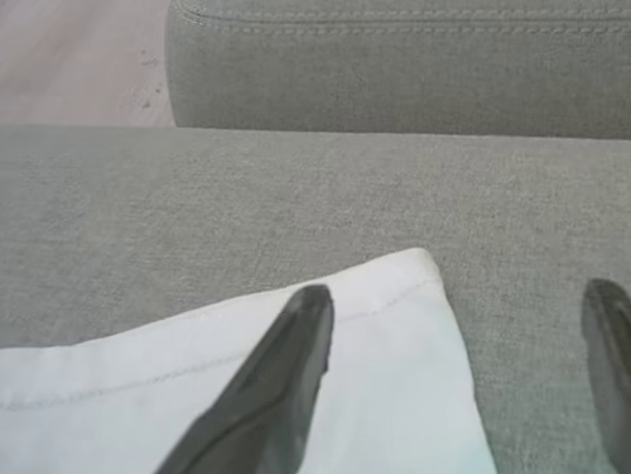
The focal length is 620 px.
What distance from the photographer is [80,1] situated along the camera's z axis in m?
1.152

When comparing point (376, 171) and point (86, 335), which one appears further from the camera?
point (376, 171)

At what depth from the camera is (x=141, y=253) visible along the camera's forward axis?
0.207 metres

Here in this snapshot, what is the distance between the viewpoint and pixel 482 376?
0.469ft

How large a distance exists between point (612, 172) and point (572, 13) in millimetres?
133

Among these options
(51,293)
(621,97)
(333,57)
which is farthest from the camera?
(333,57)

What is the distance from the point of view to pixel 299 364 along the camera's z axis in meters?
0.091

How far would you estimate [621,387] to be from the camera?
7.5 centimetres

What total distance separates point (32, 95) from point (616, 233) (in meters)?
1.003

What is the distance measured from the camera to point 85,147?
268 millimetres

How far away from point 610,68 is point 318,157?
0.160 m

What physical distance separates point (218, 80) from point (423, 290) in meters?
0.255

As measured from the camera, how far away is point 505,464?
12.7cm

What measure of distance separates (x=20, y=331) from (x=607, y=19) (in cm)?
26.9

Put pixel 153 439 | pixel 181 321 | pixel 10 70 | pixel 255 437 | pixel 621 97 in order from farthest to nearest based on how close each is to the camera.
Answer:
pixel 10 70
pixel 621 97
pixel 181 321
pixel 153 439
pixel 255 437

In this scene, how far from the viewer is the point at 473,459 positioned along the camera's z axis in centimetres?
12.9

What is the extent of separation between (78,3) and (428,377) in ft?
3.826

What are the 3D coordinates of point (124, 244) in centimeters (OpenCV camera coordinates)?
(-5.9, 0.3, 21.3)

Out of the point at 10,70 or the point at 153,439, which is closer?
the point at 153,439

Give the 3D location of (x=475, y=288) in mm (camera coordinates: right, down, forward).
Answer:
(42, 14, 162)

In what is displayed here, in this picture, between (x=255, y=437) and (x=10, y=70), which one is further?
(x=10, y=70)

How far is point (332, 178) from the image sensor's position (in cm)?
21.4

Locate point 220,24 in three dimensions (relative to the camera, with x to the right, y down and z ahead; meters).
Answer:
(-0.051, -0.119, 0.369)
